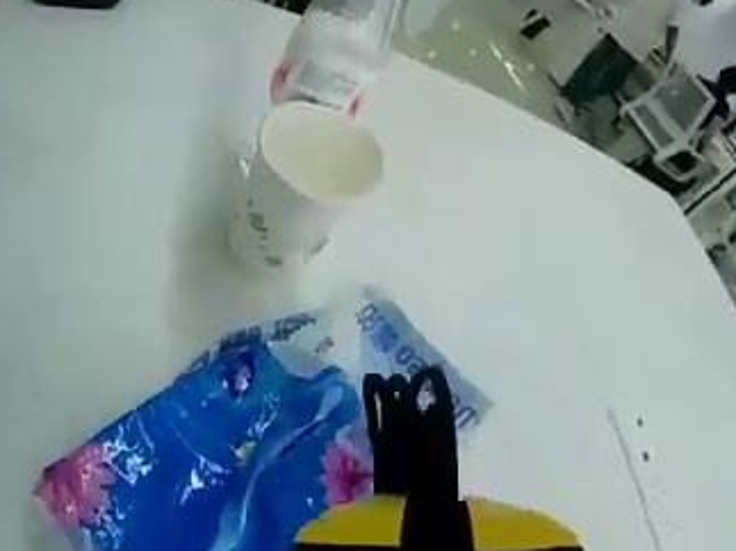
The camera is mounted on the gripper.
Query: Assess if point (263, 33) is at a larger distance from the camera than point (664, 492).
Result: Yes
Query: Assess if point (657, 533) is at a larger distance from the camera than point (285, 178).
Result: Yes
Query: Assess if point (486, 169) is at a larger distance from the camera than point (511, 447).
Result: Yes
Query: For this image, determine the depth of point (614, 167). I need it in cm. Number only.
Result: 76.3
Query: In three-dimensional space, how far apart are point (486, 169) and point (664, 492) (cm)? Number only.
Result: 36.2
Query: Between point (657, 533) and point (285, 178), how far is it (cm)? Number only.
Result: 36.6
